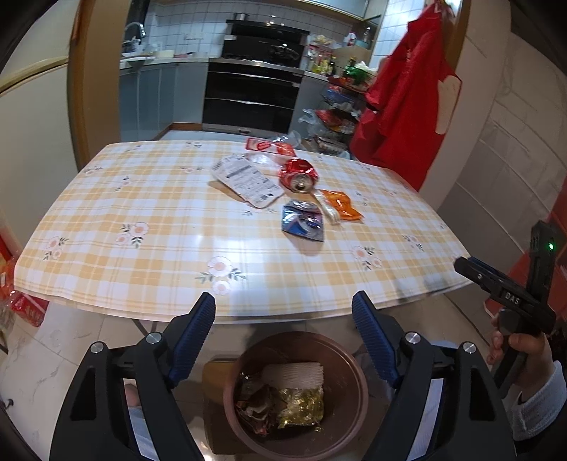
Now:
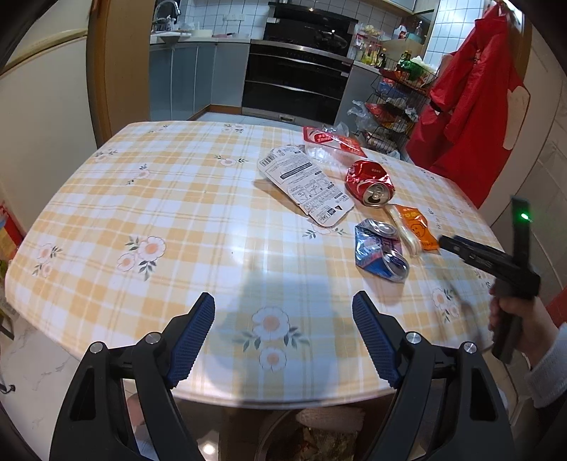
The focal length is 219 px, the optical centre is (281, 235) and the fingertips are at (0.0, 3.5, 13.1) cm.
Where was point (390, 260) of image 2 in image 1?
[306, 224]
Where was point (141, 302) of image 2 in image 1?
[134, 262]
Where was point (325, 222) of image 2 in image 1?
[259, 205]
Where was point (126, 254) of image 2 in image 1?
[121, 235]
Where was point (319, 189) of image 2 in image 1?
[256, 183]
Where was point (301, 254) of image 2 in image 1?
[241, 225]
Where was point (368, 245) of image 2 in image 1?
[291, 217]
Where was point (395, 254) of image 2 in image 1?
[311, 220]
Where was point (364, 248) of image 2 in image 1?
[287, 219]
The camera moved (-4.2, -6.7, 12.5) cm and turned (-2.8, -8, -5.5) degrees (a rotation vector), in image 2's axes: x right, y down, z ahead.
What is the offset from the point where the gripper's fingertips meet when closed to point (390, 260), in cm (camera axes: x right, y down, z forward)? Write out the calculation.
Same point in image 1: (306, 224)
Lens distortion: too large to triangulate
Depth ~ 26.0 cm
Right of the camera ~ 14.2 cm
Down from the camera ~ 3.2 cm
Offset = (right, down, depth) - fingertips = (14.2, 3.2, 26.0) - (0.0, 3.5, 13.1) = (14.2, -0.3, 12.9) cm
Would the fingertips close on that exact spot? no
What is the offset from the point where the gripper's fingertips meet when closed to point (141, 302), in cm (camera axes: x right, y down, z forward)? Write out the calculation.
Same point in image 1: (134, 262)
Lens distortion: too large to triangulate
Depth ~ 19.5 cm
Right of the camera ~ -15.3 cm
Down from the camera ~ 7.3 cm
Offset = (right, down, depth) - fingertips = (-15.3, 7.3, 19.5) - (0.0, 3.5, 13.1) = (-15.3, 3.8, 6.4) cm
Would the fingertips close on that exact spot? no
